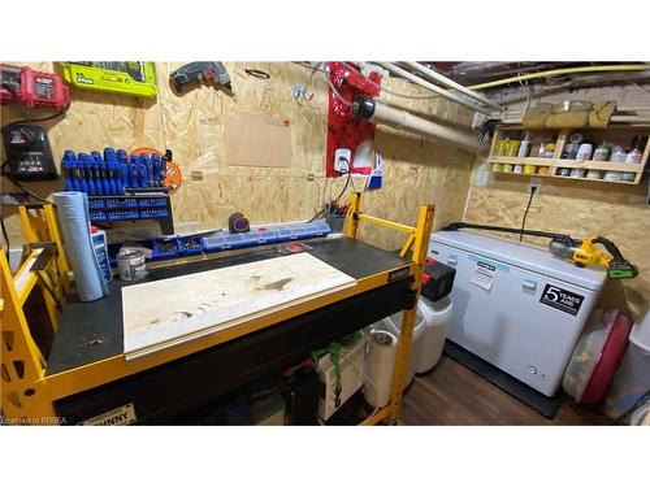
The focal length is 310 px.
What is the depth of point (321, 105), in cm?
128.4
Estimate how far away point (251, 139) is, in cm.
115.2
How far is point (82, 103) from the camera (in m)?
0.88
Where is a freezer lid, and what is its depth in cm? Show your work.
Pixel: (521, 256)
Edges: (433, 233), (605, 279)
Size in pixels = √((605 − 433)² + (279 − 233)²) = 178 px
Real size ≈ 89.2 cm
Depth = focal length × real size / size in pixels = 310 × 89.2 / 178 = 155.3 cm
